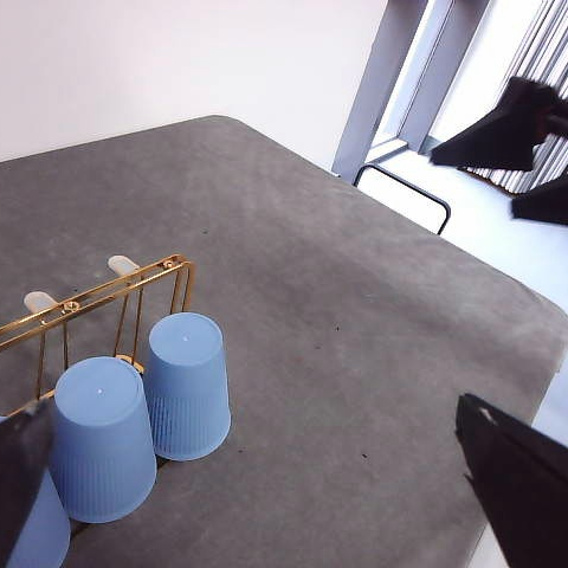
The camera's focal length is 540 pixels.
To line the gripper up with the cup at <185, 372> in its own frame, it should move 54 millimetres left and 131 millimetres down.
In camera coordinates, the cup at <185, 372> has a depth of 402 millimetres.
